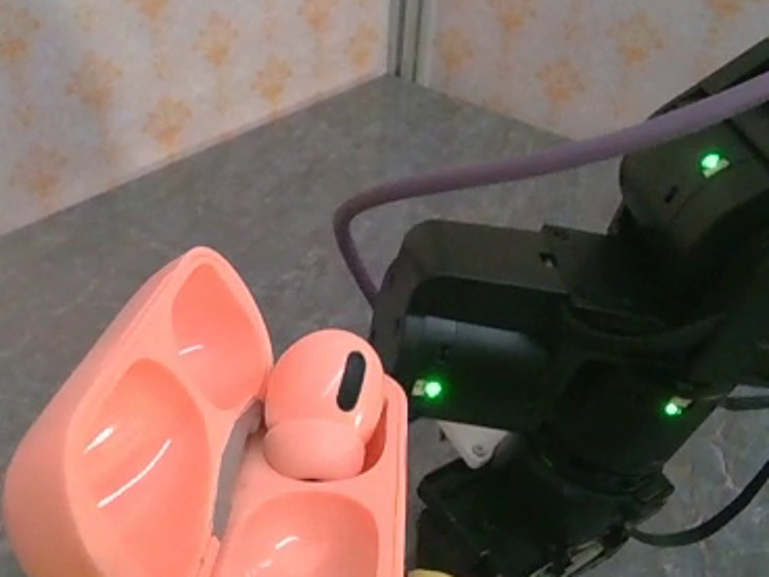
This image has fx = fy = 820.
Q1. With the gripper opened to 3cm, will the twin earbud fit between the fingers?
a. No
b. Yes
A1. b

